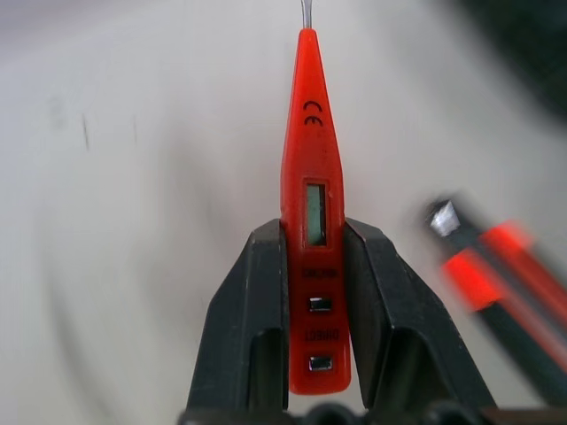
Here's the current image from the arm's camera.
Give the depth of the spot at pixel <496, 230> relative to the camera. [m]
The spot at pixel <496, 230> sits about 0.11 m away.

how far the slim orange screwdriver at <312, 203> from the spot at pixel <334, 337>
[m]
Around 0.03 m, point to point.

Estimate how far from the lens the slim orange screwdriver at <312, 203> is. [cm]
9 cm.

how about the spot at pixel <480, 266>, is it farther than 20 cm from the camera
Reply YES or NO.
NO.

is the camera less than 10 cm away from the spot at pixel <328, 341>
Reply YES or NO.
YES.

